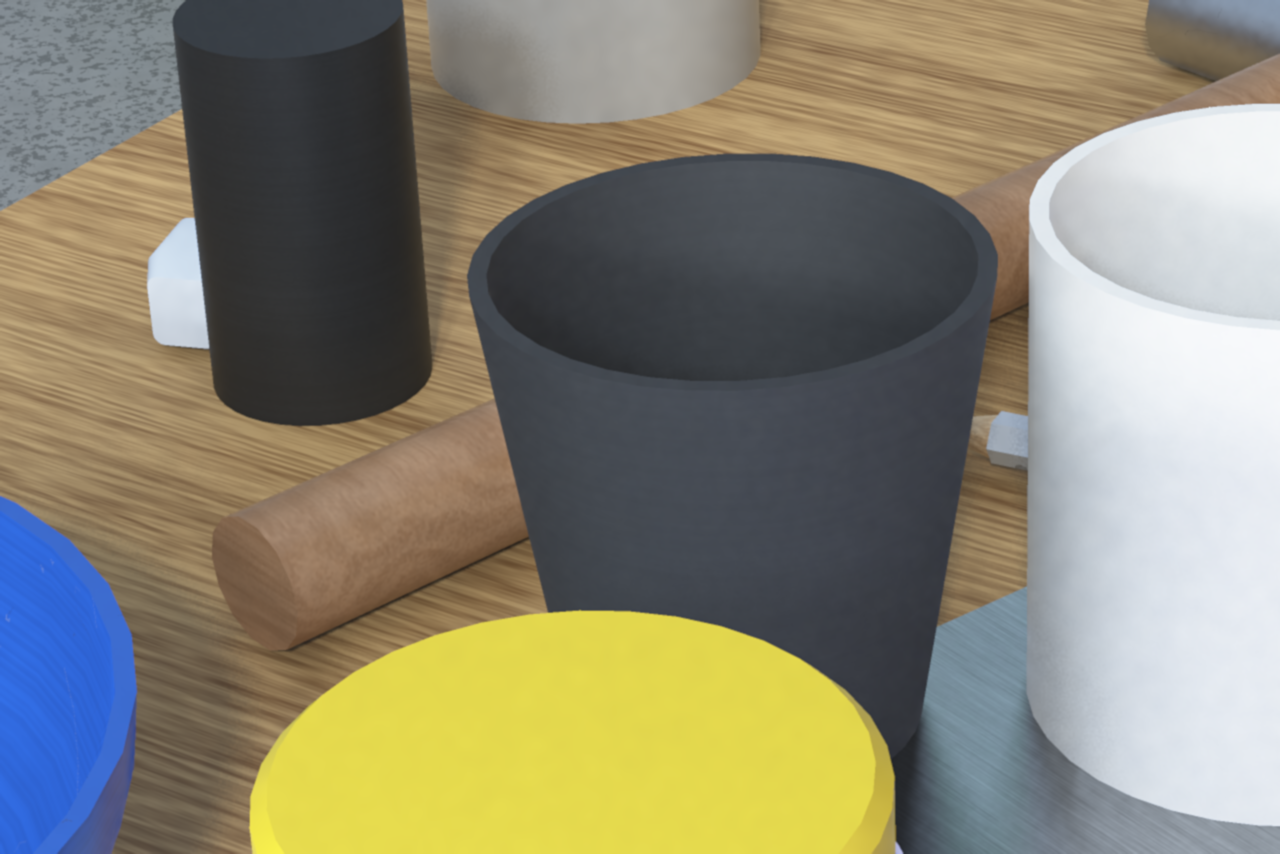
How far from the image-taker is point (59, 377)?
73.4 centimetres

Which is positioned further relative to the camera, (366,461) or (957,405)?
(366,461)

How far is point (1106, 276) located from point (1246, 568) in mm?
69

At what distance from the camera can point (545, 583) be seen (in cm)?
59.1

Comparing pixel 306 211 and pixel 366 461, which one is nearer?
pixel 366 461

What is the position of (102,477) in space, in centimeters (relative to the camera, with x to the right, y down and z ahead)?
(-10.0, 0.9, 69.8)

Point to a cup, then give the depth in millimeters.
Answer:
(746, 466), 550 millimeters

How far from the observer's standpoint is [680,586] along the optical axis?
56.5 centimetres

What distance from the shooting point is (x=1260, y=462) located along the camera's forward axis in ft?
1.801

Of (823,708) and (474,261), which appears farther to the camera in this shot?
(474,261)

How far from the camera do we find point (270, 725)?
0.622m

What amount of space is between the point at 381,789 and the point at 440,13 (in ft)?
1.497

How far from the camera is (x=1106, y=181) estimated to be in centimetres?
59.9

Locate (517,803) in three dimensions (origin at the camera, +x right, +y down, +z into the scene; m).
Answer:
(-0.013, 0.040, 0.398)

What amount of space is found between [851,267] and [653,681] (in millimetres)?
202

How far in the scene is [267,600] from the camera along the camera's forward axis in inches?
24.98

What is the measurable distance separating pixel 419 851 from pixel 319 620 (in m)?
0.244

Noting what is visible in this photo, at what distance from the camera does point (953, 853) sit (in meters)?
0.577
